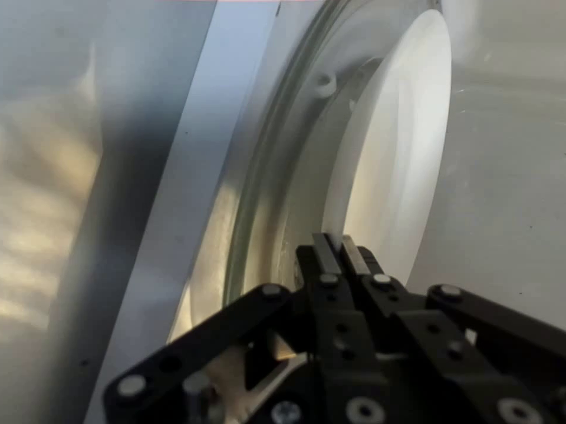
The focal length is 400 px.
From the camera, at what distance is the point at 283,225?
0.562 ft

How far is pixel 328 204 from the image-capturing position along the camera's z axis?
0.176 m

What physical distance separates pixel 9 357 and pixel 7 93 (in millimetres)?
89

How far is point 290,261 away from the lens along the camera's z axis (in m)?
0.179

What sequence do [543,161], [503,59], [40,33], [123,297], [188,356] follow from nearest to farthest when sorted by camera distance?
[188,356] → [40,33] → [123,297] → [503,59] → [543,161]

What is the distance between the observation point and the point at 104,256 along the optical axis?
0.154m

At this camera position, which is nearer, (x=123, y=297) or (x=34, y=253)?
(x=34, y=253)

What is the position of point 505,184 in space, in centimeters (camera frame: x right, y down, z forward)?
(18.5, -2.3, 35.3)

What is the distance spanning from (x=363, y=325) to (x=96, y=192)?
4.11 inches

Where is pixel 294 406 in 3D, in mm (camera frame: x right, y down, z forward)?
(2, 37, 77)

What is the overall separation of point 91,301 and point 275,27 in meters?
0.125

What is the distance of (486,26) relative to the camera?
0.293 m

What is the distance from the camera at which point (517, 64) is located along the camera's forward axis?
1.042ft

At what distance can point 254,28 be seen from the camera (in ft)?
0.467

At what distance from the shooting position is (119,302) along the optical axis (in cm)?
16.7

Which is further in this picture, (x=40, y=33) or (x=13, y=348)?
(x=13, y=348)

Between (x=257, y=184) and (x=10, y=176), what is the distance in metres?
0.081
